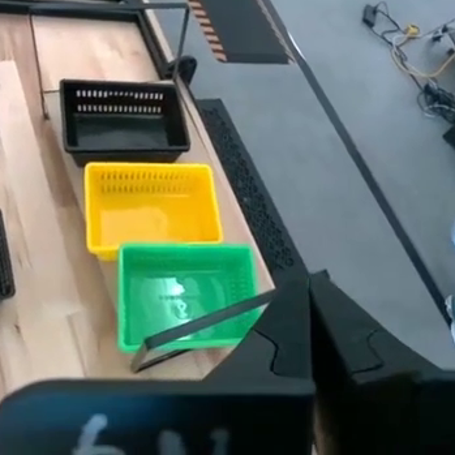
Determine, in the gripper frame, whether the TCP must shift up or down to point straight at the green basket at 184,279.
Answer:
down
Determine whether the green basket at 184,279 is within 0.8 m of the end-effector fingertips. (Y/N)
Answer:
Y
